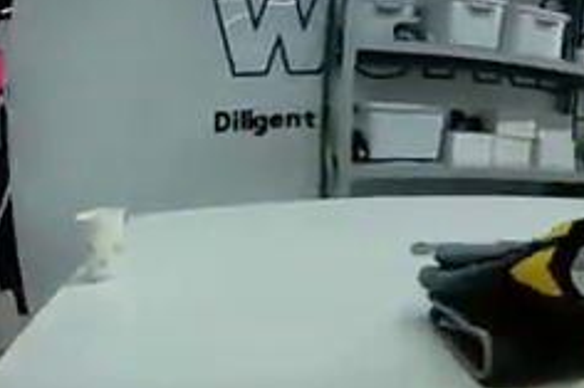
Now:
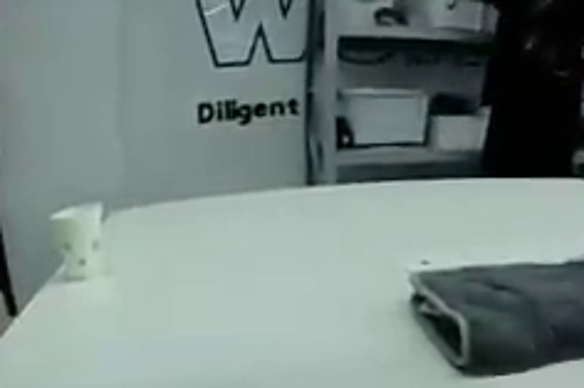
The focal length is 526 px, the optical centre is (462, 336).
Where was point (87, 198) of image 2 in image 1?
[106, 202]
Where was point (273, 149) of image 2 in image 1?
[288, 160]
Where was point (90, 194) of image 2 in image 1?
[105, 198]
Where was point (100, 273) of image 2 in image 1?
[120, 275]
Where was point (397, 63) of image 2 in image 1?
[413, 78]
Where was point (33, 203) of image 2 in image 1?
[47, 205]
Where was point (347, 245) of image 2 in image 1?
[364, 258]
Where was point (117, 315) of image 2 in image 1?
[135, 317]
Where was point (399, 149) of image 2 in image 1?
[414, 164]
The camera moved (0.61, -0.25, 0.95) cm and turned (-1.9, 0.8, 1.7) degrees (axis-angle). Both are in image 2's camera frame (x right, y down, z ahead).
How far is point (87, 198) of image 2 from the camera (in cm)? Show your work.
Match in image 1: (106, 202)
Lens distortion: too large to triangulate
Depth by eye ~ 202.9 cm
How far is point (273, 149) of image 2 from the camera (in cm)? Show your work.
Match in image 1: (288, 160)
Lens distortion: too large to triangulate
Depth by eye ~ 243.7 cm
